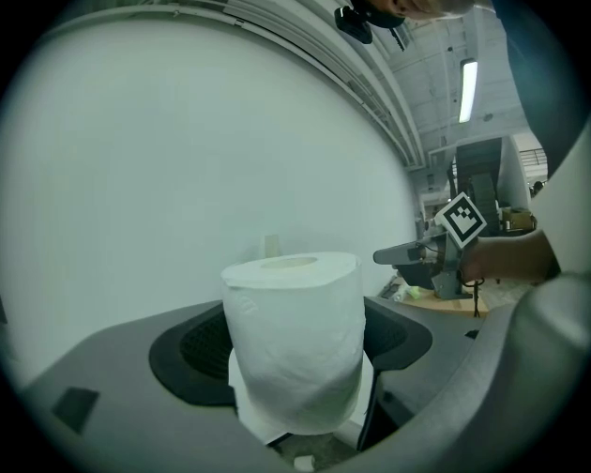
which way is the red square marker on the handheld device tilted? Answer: The marker isn't red, it's black and white, and it's tilted so it looks like a diamond.
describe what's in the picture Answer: A fisheye wrist-cam view shows a white paper roll up close in front of a pale wall, with a person's hand holding a device with a square black-and-white marker on the right.
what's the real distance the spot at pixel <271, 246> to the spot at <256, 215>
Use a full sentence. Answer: A string stretched from the spot at pixel <271, 246> to the spot at <256, 215> would measure 0.131 m.
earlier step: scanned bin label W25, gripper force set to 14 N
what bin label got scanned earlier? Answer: The scanned bin label was W25.
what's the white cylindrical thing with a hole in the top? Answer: a roll of paper
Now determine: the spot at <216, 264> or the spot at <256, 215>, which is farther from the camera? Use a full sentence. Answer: Comparing the spot at <256, 215> and the spot at <216, 264>, the more distant object is the spot at <256, 215>.
